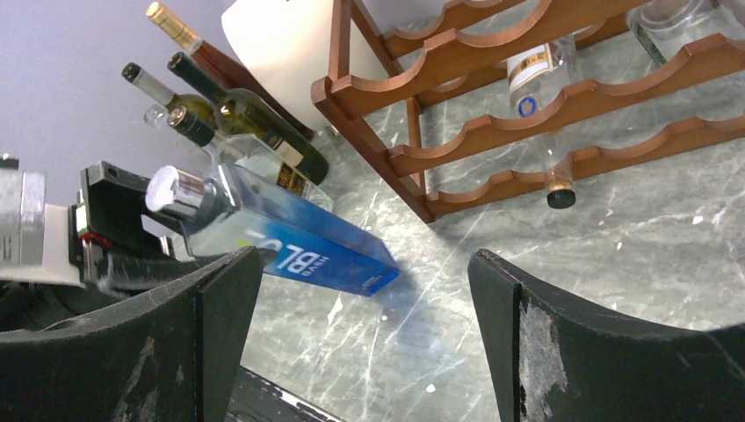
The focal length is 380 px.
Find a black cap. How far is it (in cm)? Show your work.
Location: (562, 198)
Edges: (546, 199), (575, 199)
Size in pixels = 575 − 546 = 29 px
Actual size ≈ 3.0 cm
Distance from the camera = focal length × actual size / size in pixels = 380 × 3.0 / 29 = 39.3 cm
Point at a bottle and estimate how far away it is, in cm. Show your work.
Location: (249, 118)
Edges: (194, 88), (328, 165)
Size in pixels = √((328 − 194)² + (165 − 88)²) = 155 px
Actual size ≈ 24.5 cm
Distance from the camera = focal length × actual size / size in pixels = 380 × 24.5 / 155 = 60.1 cm
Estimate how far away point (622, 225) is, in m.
0.42
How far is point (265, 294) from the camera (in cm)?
63.0
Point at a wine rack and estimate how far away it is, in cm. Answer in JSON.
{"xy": [453, 69], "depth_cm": 31.5}
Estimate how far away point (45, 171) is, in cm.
67.2
